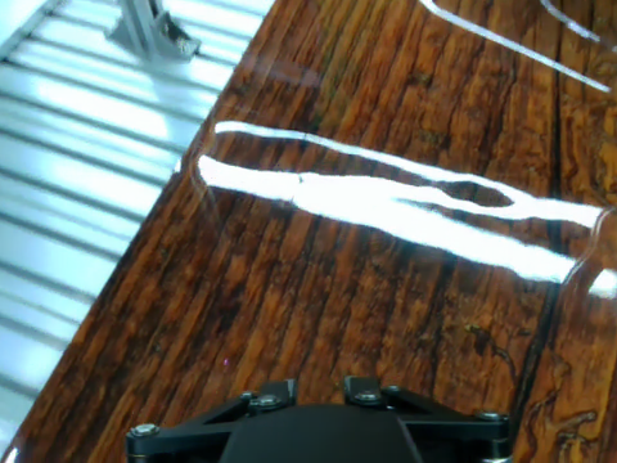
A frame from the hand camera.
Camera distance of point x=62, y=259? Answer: 485mm.
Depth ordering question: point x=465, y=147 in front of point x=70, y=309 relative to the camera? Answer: No.
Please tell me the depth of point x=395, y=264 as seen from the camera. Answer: 471mm.
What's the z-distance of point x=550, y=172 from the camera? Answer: 514mm.
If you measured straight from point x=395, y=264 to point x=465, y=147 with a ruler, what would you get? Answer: 143mm.
